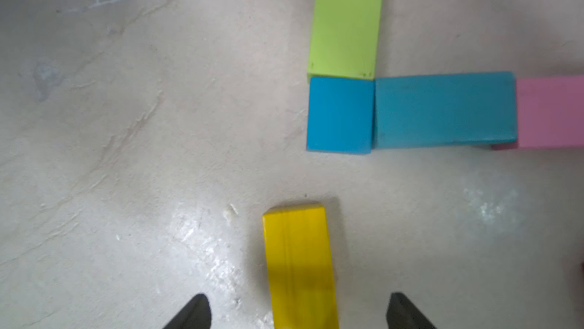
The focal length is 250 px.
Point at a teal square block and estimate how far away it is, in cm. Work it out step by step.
Pixel: (339, 114)
Edge pixels: (308, 113), (373, 117)
Size in the image = √((373 − 308)² + (117 − 113)²) = 65 px
Physical size ≈ 2.9 cm
Depth = focal length × physical size ÷ size in the image = 250 × 2.9 ÷ 65 = 11.2 cm
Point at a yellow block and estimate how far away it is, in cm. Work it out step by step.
Pixel: (299, 276)
Edge pixels: (269, 283), (333, 275)
Size in the image = √((333 − 269)² + (283 − 275)²) = 64 px
Physical size ≈ 3.0 cm
Depth = focal length × physical size ÷ size in the image = 250 × 3.0 ÷ 64 = 11.7 cm
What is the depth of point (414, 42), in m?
0.124
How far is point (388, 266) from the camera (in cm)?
12.5
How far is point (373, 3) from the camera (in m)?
0.110
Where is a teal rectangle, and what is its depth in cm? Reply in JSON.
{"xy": [443, 111], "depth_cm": 11.0}
